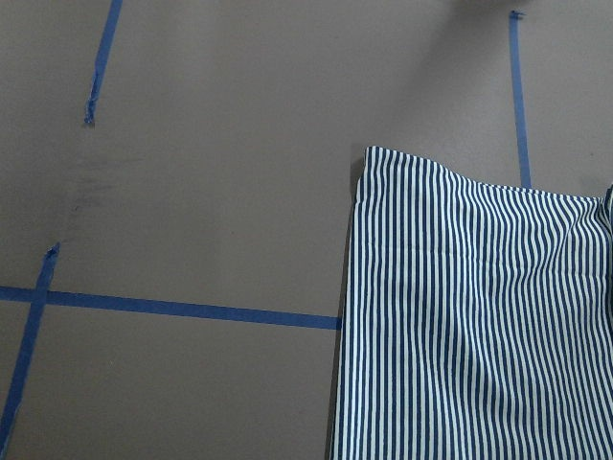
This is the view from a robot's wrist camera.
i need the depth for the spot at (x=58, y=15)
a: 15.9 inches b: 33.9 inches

a: 15.9 inches

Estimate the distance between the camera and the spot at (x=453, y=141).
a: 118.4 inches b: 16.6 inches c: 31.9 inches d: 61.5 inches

b: 16.6 inches

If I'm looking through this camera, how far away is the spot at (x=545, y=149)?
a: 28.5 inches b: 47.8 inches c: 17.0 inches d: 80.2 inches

c: 17.0 inches

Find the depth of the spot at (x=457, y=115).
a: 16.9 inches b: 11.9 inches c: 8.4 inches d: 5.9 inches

a: 16.9 inches

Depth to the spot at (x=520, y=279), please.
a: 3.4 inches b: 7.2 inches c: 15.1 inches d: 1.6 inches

c: 15.1 inches

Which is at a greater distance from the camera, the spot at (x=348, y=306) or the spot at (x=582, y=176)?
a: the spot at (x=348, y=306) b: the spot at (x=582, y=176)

b: the spot at (x=582, y=176)

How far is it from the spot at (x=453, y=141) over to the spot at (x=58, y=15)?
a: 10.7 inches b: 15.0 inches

b: 15.0 inches

